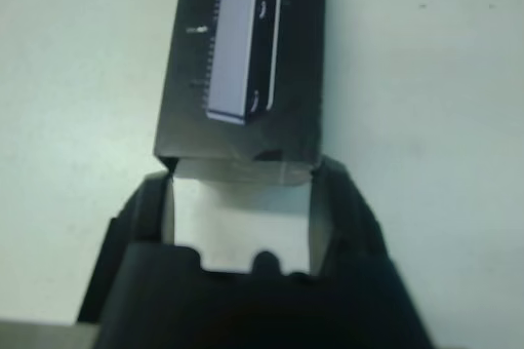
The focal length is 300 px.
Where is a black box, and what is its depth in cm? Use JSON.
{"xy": [240, 116], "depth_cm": 9.8}
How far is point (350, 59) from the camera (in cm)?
15.1
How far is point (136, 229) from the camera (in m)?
0.07
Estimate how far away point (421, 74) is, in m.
0.15
